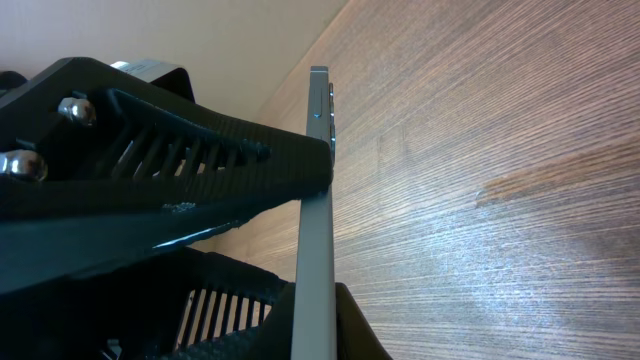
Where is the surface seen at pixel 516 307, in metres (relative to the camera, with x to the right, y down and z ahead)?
(0.117, 0.075, 0.187)

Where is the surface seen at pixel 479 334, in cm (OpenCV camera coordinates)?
(10.2, 9.7, 20.1)

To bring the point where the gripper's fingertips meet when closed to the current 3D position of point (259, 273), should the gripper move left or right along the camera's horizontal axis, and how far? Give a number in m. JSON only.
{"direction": "left", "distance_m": 0.024}

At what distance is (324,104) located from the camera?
11.6cm

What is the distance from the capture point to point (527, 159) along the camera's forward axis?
204 mm

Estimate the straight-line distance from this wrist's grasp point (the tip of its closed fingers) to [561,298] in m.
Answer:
0.15

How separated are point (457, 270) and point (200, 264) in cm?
17.5

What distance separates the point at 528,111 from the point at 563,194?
0.06 meters

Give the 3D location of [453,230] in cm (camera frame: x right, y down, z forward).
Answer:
(10.0, 3.8, 23.7)

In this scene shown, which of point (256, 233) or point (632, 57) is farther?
point (256, 233)

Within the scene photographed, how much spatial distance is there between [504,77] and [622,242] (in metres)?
0.13

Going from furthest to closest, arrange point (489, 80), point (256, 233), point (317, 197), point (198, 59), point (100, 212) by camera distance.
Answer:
point (198, 59)
point (256, 233)
point (489, 80)
point (317, 197)
point (100, 212)

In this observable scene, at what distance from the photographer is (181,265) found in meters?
0.14

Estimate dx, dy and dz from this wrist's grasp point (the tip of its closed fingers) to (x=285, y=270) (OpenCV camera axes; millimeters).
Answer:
(-43, 92, 357)

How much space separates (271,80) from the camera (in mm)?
694

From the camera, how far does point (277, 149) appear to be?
79 mm

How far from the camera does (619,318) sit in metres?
0.15

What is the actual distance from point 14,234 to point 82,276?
1.5cm

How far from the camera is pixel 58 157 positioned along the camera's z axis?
0.07 metres

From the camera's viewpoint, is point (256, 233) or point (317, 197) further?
point (256, 233)

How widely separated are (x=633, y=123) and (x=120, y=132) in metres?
0.23

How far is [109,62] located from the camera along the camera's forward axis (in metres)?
0.67

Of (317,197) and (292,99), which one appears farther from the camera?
(292,99)

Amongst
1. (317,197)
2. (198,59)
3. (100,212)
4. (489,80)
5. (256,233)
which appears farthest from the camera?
(198,59)

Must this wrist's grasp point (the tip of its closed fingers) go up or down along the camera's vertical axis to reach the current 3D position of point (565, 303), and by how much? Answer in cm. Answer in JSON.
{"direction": "down", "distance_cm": 3.0}

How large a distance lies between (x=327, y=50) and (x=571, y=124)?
409 millimetres

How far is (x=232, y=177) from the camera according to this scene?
2.82 inches
